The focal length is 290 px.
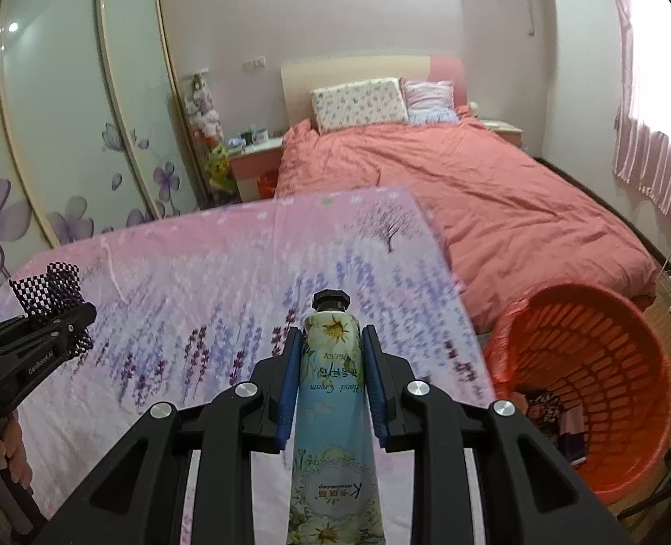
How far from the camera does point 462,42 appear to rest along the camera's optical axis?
5.281 feet

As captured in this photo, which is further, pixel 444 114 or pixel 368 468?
pixel 444 114

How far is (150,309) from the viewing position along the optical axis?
31.7 centimetres

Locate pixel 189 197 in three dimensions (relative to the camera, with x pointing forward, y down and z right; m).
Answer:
(2.036, -0.601, -1.176)

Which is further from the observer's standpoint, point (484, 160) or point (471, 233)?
point (484, 160)

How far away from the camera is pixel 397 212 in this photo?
421 millimetres

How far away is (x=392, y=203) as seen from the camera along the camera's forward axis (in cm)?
44.5

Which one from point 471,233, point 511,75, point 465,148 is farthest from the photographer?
point 511,75

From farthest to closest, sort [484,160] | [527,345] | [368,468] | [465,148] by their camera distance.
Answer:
[465,148], [484,160], [527,345], [368,468]

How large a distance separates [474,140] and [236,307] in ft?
5.687

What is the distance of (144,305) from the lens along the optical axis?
323 mm

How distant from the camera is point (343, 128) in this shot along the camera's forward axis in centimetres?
178.9

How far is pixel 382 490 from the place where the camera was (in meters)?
0.154

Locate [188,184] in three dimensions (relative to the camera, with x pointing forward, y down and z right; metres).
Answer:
(2.011, -0.706, -1.188)

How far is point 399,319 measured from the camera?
270mm

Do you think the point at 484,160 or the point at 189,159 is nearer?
the point at 484,160

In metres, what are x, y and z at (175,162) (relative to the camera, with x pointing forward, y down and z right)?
(1.805, -0.826, -1.214)

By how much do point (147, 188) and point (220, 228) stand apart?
4.792 feet

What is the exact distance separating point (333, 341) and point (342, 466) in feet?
0.149

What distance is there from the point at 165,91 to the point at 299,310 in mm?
2263

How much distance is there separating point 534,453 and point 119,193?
1770 millimetres

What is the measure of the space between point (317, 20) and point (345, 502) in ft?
7.950

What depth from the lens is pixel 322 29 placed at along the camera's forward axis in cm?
156.5
